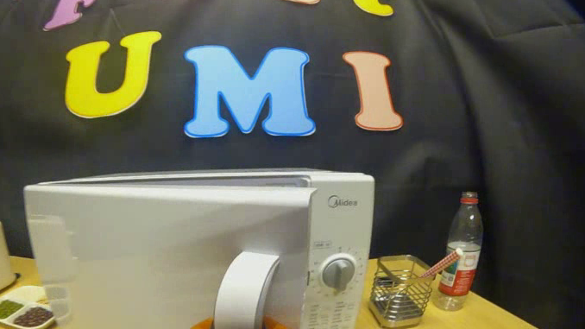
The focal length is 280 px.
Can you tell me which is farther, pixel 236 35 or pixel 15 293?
pixel 236 35

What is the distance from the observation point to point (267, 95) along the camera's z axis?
28.26 inches

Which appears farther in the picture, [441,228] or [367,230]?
[441,228]

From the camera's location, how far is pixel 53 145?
57.6cm

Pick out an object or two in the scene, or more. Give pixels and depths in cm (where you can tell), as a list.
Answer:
- dial (340, 272): 27.0 cm
- wire basket (400, 294)
- microwave (340, 233): 27.4 cm

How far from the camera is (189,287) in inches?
5.11

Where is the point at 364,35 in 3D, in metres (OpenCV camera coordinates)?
(0.252, -0.488, 0.822)

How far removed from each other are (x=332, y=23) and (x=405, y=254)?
826 mm

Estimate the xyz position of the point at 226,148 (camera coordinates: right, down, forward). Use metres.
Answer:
(-0.160, -0.046, 0.681)

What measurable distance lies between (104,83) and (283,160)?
21.77 inches

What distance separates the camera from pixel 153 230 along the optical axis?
0.14 metres

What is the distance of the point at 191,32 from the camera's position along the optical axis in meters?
0.70

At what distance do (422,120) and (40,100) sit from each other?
1.14 m

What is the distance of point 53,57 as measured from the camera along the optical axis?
1.962 feet

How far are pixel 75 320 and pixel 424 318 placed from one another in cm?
46.4

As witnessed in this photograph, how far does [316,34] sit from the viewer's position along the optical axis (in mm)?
782

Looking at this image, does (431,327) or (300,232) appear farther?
(431,327)

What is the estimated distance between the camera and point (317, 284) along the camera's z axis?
0.27m
